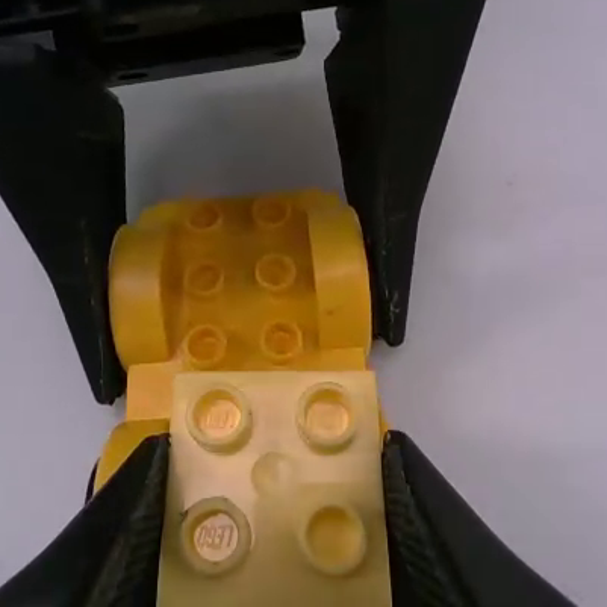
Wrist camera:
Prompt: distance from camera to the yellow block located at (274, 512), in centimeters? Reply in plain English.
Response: About 8.5 cm from the camera.

